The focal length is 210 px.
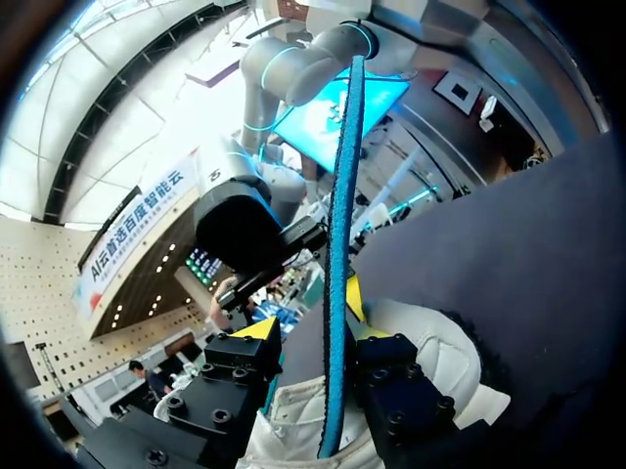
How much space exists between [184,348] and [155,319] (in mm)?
1747

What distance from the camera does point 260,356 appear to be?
0.248ft

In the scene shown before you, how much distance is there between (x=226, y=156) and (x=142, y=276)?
24.108 ft

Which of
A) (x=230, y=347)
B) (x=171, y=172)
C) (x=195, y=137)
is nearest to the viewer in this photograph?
(x=230, y=347)

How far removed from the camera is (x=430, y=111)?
121.6 centimetres

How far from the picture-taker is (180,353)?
16.785 feet

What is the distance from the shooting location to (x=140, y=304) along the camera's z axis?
17.472ft

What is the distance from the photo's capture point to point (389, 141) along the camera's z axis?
3155 mm

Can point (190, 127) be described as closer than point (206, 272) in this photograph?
Yes

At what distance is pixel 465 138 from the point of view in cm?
121.1

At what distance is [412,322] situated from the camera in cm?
9.3

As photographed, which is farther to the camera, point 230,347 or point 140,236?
point 140,236

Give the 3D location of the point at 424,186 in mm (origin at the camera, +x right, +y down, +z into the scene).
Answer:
(1759, -823, 2783)

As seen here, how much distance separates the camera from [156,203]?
5.416 metres

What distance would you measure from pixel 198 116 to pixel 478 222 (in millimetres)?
6208

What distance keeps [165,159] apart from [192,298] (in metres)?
4.902

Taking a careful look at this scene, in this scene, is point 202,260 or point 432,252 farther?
point 202,260

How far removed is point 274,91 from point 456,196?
96.31 inches

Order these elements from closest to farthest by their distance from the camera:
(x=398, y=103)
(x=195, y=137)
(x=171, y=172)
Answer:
1. (x=398, y=103)
2. (x=195, y=137)
3. (x=171, y=172)

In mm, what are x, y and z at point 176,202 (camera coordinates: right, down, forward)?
(-4313, -1174, 5556)

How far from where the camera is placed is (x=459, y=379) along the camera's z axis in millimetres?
65

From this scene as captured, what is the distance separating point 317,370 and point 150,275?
24.478 feet

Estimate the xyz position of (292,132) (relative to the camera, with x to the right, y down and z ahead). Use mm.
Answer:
(-141, -830, 1450)
